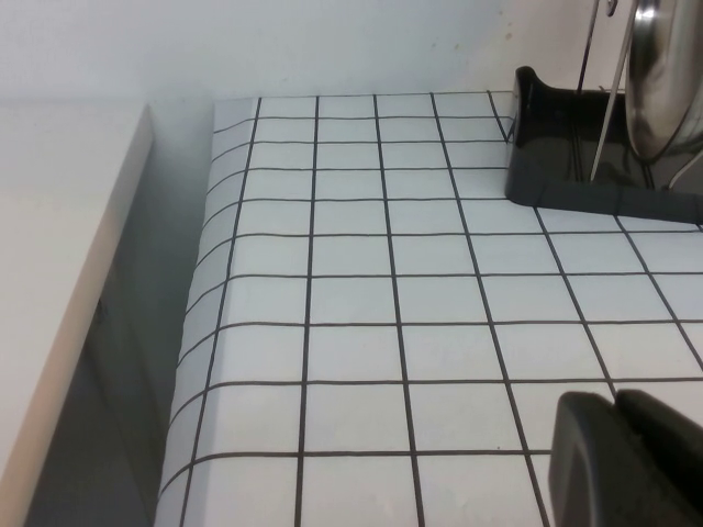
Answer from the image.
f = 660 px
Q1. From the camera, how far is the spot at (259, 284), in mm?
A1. 387 mm

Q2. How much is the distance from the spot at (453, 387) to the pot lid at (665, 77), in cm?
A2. 24.8 cm

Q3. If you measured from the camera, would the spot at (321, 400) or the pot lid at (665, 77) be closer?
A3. The spot at (321, 400)

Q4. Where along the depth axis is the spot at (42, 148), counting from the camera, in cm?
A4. 52.0 cm

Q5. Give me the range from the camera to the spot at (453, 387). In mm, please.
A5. 326 mm

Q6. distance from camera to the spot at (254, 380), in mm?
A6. 330 mm

